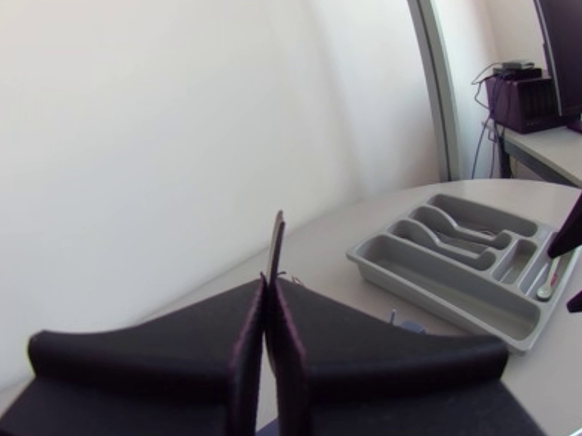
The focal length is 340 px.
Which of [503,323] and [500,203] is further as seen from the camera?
[500,203]

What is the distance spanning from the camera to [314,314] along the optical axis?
69 millimetres

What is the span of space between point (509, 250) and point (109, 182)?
2.387 feet

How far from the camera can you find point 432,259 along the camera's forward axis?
0.52m

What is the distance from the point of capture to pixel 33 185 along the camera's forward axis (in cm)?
48.7

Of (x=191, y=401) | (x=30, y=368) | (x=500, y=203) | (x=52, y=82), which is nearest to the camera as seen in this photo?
(x=191, y=401)

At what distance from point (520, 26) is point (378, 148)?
4.652 feet

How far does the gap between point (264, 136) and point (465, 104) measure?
1005 mm

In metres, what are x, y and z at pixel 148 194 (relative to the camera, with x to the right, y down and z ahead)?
(-0.285, -0.045, 0.631)

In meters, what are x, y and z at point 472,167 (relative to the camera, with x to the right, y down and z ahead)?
(0.784, -0.204, 1.291)

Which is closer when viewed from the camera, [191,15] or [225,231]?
[191,15]

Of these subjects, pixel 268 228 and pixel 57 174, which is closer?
pixel 57 174

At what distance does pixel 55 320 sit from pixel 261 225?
521mm

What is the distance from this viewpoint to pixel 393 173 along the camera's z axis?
1.08 meters

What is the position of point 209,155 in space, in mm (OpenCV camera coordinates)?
(-173, -132, 693)

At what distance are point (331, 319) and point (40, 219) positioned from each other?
0.65m

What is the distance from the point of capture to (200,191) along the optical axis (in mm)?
698

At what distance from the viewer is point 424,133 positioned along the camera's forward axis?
115.3 cm

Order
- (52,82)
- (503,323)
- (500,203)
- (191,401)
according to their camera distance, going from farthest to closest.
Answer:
(500,203)
(52,82)
(503,323)
(191,401)

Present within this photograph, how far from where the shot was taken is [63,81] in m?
0.48

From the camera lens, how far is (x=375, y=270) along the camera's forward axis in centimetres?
53.3

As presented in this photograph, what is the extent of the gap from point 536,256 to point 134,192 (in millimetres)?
735

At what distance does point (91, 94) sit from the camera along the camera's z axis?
1.711 ft
